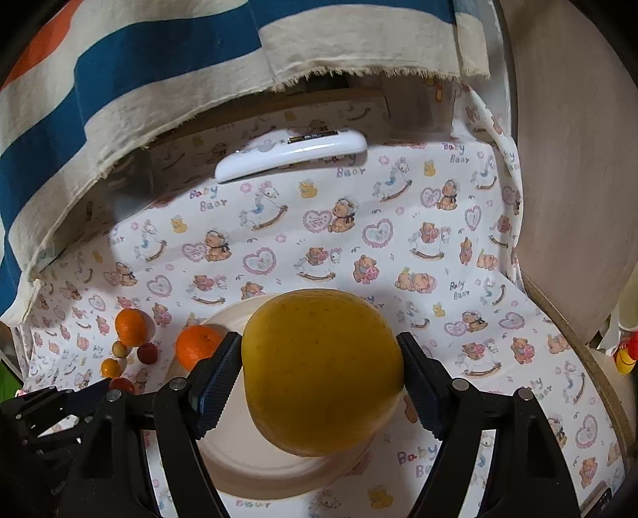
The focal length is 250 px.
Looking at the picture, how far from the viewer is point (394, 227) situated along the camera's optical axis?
261mm

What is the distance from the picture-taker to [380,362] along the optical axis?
85mm

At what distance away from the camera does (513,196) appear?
0.22 m

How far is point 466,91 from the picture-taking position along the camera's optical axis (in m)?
0.20

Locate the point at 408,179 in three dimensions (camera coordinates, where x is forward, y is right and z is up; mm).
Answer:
(229, 92, 93)

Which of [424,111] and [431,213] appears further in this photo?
[431,213]

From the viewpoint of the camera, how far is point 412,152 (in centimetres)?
21.2

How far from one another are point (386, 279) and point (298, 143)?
17.8 cm

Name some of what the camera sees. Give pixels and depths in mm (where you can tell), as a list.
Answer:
- striped towel (119, 80)
- white remote (291, 153): 190 mm
- wooden panel (574, 159)
- large yellow fruit (319, 371): 79 mm
- plate (247, 462): 137 mm

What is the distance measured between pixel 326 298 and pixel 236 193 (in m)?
0.16

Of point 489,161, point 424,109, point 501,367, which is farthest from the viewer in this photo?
point 489,161

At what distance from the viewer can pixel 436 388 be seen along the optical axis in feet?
0.22

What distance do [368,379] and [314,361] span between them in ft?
0.07

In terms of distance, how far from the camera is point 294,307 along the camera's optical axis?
0.10m

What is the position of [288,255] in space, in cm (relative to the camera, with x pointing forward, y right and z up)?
(25.5, -3.2, 1.5)

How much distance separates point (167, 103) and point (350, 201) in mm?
191

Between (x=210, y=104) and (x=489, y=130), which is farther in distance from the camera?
(x=489, y=130)

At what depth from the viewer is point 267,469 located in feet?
0.43
